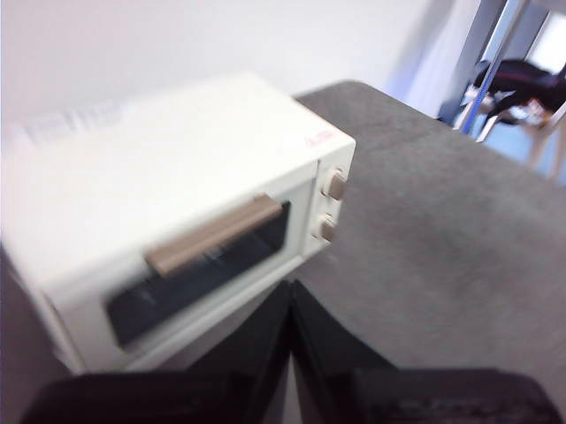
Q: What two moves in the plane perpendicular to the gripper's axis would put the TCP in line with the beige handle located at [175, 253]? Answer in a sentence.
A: The alignment correction needed for the beige handle located at [175, 253] in the tool frame is 9.7 cm to the left and 8.0 cm down.
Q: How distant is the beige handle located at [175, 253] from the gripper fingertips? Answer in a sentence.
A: The separation between the fingertips and the beige handle measures 23.6 cm.
